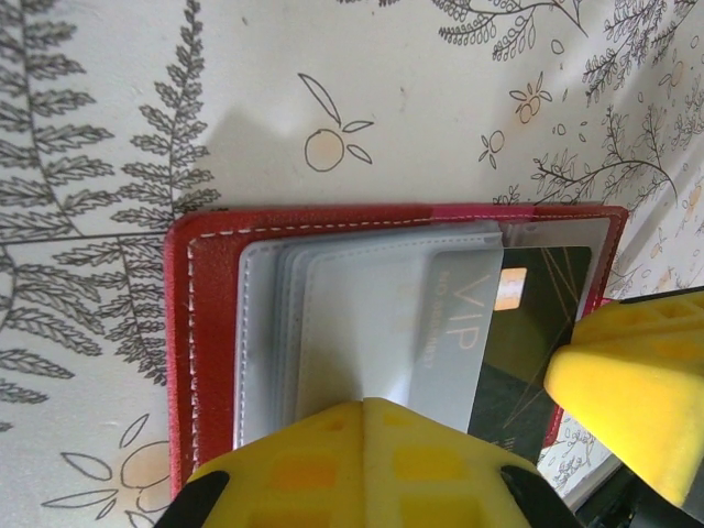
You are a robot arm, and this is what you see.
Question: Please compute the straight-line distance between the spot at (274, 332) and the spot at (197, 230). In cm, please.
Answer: Roughly 2.3cm.

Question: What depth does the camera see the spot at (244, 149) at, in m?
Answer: About 0.070m.

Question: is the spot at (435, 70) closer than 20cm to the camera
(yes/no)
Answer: Yes

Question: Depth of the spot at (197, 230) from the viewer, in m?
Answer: Close to 0.067m.

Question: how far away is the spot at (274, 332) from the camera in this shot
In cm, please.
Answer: It's 7.7cm away.

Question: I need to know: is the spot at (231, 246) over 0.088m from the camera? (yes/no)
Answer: No

